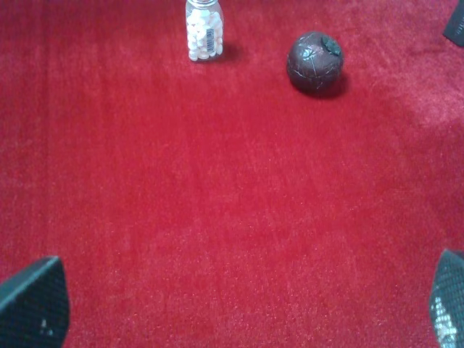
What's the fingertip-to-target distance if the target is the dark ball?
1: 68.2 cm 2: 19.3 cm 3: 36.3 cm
3
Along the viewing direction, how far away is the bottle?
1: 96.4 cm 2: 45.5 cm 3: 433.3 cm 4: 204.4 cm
2
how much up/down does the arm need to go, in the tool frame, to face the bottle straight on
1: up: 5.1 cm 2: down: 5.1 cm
1
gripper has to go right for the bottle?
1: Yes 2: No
2
